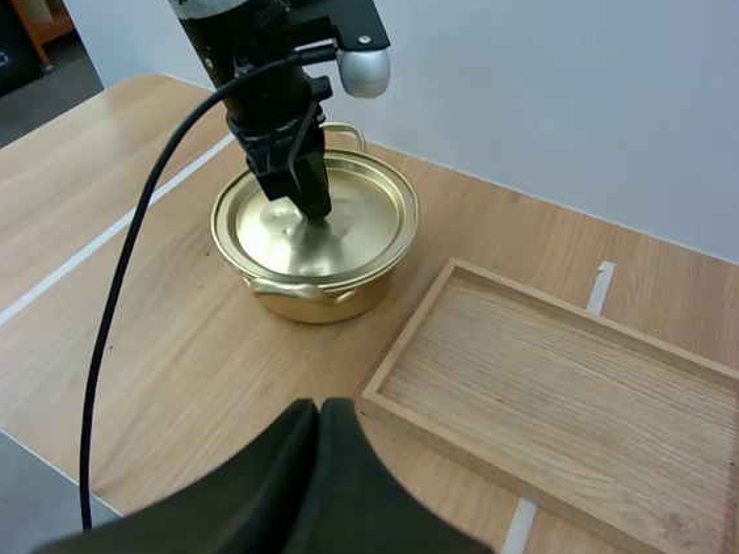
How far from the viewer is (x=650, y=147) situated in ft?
1.47

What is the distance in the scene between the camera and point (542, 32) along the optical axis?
42.9cm

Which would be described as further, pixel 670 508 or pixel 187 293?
pixel 187 293

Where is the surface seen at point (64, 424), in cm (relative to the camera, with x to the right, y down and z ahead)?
(-22.4, 10.9, 37.5)

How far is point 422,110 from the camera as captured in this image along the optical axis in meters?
0.55

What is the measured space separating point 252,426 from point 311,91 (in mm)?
239

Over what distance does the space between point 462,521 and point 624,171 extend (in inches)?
13.76

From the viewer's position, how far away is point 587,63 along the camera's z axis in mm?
428

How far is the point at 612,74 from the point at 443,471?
35.1 cm

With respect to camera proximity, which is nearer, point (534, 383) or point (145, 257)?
point (534, 383)

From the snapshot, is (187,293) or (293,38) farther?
(187,293)

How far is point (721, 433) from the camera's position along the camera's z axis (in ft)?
1.18

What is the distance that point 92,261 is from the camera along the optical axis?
483 millimetres

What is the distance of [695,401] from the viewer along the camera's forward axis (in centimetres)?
37.7

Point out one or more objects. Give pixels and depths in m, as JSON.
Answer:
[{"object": "pot", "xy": [302, 296], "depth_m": 0.350}, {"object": "lid", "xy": [364, 218], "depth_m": 0.415}, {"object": "shallow wooden tray", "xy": [571, 394], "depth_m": 0.381}]

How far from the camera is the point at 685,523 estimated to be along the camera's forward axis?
32.0 centimetres

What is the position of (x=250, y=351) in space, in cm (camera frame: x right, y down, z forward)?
(-9.8, 6.1, 41.7)

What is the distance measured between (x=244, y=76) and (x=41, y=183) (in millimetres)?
405
